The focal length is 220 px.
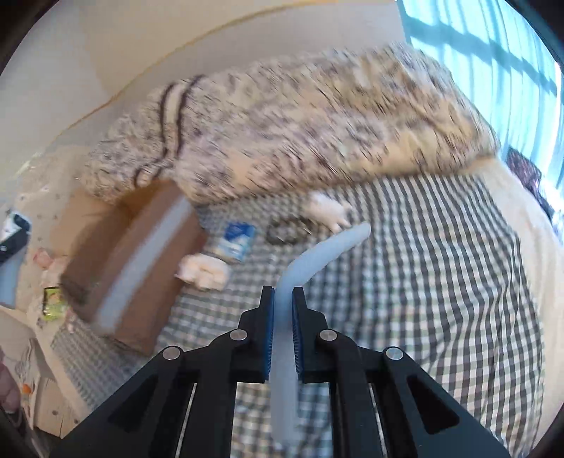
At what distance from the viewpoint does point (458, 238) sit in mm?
254

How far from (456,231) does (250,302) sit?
1.112 feet

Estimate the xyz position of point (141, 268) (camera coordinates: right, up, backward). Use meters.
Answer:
(-0.203, -0.046, -0.266)

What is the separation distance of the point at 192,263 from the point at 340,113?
451 mm

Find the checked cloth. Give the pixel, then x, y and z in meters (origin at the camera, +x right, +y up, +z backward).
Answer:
[440, 282], at (0.212, -0.061, -0.230)

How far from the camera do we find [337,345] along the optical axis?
0.220ft

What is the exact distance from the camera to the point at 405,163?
13.70 inches

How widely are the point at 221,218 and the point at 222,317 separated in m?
0.24

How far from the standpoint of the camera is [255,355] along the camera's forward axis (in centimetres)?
6.7

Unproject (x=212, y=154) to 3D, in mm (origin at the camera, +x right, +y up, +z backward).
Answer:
(-188, 223, -543)

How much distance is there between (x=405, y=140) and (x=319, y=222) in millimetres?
235

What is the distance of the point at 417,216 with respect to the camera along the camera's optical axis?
0.31 meters

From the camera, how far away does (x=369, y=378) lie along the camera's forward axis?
0.192ft

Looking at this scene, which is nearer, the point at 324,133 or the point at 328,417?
the point at 328,417

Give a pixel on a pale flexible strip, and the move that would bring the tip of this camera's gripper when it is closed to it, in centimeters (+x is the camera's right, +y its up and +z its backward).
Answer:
(317, 253), offset (2.3, 2.5, -1.6)

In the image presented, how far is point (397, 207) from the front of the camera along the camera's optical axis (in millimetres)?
332

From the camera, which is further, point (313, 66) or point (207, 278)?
point (313, 66)

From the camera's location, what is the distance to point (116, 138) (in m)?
0.72

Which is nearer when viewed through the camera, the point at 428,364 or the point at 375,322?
the point at 428,364
